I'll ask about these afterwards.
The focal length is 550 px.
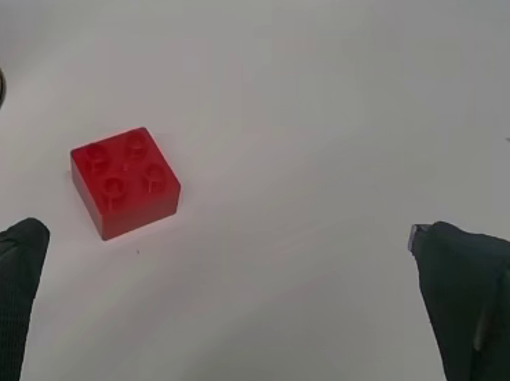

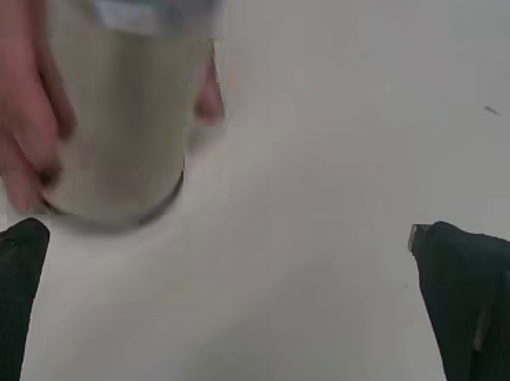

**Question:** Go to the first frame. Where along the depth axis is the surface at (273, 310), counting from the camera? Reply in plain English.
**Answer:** 18.5 centimeters.

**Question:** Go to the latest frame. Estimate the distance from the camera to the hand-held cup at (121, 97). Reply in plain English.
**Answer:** About 14.8 centimeters.

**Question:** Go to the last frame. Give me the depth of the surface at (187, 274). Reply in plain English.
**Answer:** Close to 18.7 centimeters.

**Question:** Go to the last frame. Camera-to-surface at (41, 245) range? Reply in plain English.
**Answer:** The surface at (41, 245) sits about 9.9 centimeters away.

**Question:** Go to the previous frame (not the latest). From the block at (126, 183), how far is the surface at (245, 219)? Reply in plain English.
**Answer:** About 4.8 centimeters, straight-line.

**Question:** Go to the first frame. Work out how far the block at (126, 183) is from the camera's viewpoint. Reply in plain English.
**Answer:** 18.9 centimeters.

